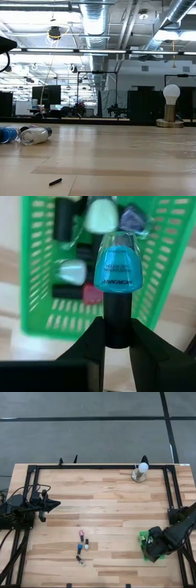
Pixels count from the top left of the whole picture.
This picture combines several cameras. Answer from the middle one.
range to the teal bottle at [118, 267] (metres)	0.082
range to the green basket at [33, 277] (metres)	0.142
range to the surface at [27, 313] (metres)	0.149
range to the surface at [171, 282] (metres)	0.138
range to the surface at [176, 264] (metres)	0.131
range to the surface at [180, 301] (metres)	0.209
